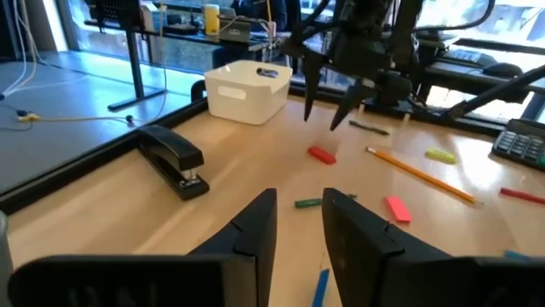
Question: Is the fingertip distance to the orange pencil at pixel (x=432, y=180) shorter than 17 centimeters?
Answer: Nope.

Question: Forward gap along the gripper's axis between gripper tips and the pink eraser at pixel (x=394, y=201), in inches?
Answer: 8.8 inches.

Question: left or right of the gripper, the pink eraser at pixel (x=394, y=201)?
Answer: Right.

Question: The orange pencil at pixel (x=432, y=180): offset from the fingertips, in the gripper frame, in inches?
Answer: 9.1 inches right, then 4.8 inches down, then 11.3 inches forward.

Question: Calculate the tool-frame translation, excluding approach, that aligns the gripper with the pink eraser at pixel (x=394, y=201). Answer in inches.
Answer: 5.8 inches right, then 4.9 inches down.

